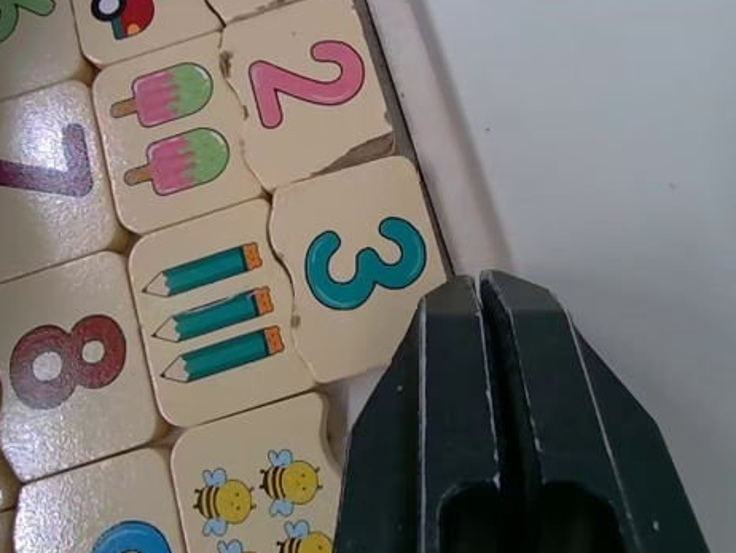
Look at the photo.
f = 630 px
**Question:** i need the depth for point [316, 396]
Report lengths in inches. Tell me briefly.
**Answer:** Roughly 4.5 inches.

**Question:** Pick the farther one: point [23, 2] or point [139, 498]. Answer in a sentence.
**Answer:** I'd go with point [23, 2].

**Question:** is point [123, 110] closer than 10 inches to the camera
**Answer:** Yes.

**Question:** Please report the distance between the lens and point [75, 230]. Report lengths in inches. Tell me briefly.
**Answer:** 4.9 inches from the camera.

**Question:** Checking: how far is point [437, 230] from my camera right now (inches)? Answer in a sentence.
**Answer:** I'd estimate 4.6 inches.

**Question:** Need depth of point [174, 416] from the camera. Report lengths in inches. Tell me briefly.
**Answer:** 4.6 inches, roughly.

